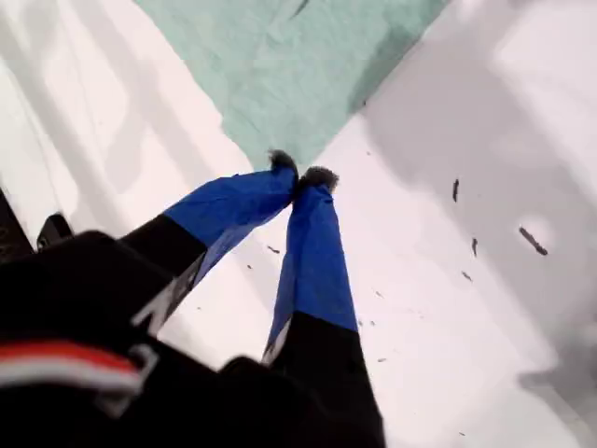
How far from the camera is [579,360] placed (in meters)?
0.210

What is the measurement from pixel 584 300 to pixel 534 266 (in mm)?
23

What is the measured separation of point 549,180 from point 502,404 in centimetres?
12.1

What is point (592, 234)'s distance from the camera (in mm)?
187

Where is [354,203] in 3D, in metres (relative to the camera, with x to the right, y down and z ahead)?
(0.033, -0.011, 0.259)

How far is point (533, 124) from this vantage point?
188 mm

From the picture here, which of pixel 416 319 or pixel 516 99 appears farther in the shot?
pixel 416 319

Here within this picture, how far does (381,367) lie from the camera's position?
0.929 feet

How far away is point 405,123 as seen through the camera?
225 mm

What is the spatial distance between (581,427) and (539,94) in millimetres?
155

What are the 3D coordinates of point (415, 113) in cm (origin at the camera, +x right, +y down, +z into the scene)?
(5.7, -5.3, 22.0)

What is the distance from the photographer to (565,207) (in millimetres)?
190

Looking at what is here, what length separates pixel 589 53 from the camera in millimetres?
170

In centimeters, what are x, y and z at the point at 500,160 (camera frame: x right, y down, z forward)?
(8.9, -2.8, 20.1)

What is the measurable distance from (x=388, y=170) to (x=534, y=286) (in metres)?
0.087

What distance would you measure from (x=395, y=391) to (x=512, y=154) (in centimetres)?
16.0

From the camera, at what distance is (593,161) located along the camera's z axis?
17.8cm

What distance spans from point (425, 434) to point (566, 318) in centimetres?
11.6

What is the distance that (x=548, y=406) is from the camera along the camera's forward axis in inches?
8.78

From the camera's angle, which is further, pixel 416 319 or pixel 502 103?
pixel 416 319
